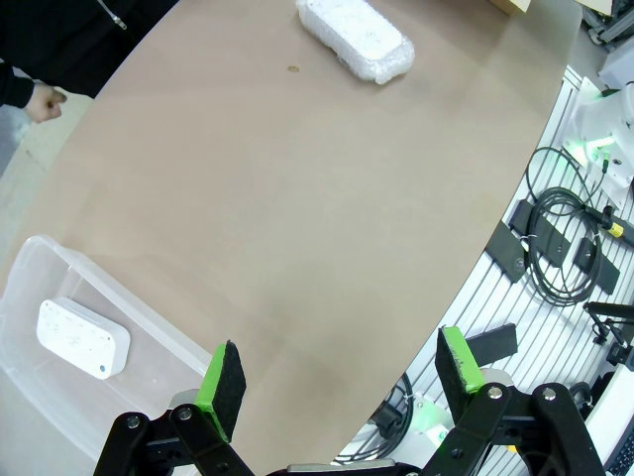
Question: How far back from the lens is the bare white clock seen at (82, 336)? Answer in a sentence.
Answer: Relative to the camera, the bare white clock seen at (82, 336) sits at a depth of 384 millimeters.

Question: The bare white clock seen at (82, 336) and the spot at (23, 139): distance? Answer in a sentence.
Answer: The actual distance between the bare white clock seen at (82, 336) and the spot at (23, 139) is close to 1552 millimeters.

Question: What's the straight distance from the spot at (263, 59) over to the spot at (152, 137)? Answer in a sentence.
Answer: A straight line from the spot at (263, 59) to the spot at (152, 137) would be 191 millimeters long.

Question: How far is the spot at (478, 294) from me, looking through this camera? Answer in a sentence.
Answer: The camera sees the spot at (478, 294) at a depth of 611 millimeters.

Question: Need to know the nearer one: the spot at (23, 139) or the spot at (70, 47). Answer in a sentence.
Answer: Looking at the spot at (23, 139) and the spot at (70, 47), the camera sits closer to the spot at (70, 47).

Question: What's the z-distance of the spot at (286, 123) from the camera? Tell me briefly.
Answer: The depth at the spot at (286, 123) is 458 millimeters.

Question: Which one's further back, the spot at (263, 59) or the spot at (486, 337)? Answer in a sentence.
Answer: Comparing the spot at (486, 337) and the spot at (263, 59), the more distant object is the spot at (486, 337).

